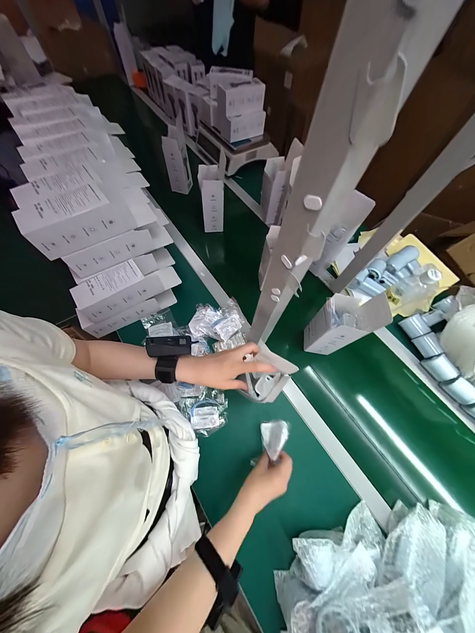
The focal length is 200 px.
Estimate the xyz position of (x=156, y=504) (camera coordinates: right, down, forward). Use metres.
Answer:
(-0.133, 0.309, 0.332)

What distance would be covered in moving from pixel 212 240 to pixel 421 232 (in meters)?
1.24

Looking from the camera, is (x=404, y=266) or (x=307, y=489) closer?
(x=307, y=489)

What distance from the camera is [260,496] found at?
36.1 cm

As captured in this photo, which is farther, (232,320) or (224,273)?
(224,273)

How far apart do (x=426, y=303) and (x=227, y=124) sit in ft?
3.20

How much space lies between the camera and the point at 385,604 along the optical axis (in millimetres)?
329

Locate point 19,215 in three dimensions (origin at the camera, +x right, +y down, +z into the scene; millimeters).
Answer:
(-413, -191, 383)

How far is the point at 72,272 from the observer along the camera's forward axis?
18.69 inches

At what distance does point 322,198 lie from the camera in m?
0.17

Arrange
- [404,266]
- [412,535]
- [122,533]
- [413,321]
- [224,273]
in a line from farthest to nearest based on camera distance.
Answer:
[224,273], [404,266], [413,321], [412,535], [122,533]

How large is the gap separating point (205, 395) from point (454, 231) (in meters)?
1.34

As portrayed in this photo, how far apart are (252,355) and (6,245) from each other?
7.355 ft

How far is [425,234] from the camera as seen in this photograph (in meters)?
1.19

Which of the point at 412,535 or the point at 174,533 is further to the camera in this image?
the point at 412,535

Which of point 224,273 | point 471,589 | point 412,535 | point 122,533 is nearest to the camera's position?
point 122,533

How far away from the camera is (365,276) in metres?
0.65

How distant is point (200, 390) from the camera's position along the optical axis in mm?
521

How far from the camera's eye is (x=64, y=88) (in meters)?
0.60

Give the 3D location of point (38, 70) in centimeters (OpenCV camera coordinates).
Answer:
(-108.3, -133.6, 109.7)

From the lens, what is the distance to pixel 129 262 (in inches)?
20.52

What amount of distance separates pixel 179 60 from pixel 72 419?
5.442 ft

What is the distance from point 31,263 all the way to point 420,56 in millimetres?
2426
